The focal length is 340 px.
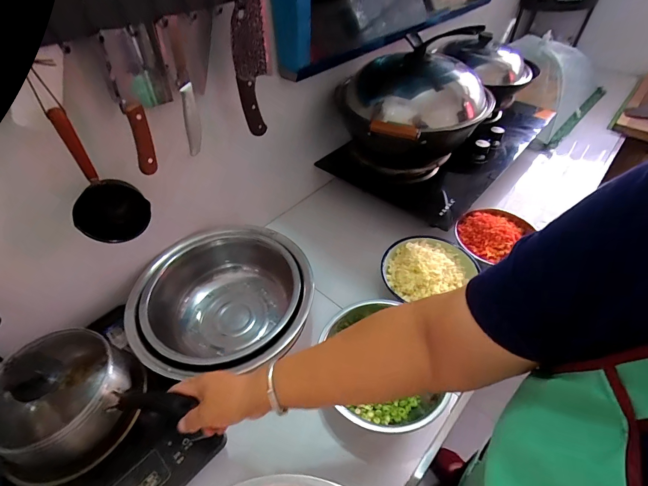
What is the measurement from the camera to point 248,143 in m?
0.833

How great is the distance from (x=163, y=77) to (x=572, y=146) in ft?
5.576

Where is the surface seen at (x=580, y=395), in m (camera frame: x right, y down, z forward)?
(0.144, 0.086, 0.189)

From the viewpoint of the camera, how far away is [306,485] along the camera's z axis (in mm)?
384

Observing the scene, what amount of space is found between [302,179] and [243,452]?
66.2 centimetres

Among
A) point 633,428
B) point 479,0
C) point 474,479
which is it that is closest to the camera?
point 633,428

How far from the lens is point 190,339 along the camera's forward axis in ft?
2.140

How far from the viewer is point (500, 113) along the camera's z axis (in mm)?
1020

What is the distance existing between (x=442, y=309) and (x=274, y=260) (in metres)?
0.456

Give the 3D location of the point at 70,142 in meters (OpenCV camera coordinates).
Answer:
(-0.327, -0.129, 0.435)

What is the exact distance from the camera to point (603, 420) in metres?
0.172

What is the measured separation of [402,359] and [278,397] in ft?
0.470

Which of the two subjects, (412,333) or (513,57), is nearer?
(412,333)

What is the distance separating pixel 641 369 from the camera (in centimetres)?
15.6

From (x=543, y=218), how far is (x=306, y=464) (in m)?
1.754

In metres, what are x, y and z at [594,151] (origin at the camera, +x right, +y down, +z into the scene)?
(1.239, -0.421, 1.546)

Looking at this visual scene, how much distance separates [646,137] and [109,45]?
156.5 cm

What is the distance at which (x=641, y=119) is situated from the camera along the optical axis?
1141mm

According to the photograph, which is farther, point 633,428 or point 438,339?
point 438,339

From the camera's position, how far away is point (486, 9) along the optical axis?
3.266ft

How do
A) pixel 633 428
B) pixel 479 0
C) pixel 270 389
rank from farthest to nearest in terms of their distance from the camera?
1. pixel 479 0
2. pixel 270 389
3. pixel 633 428

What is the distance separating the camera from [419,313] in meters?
0.319

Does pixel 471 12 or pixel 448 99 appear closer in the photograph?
pixel 448 99
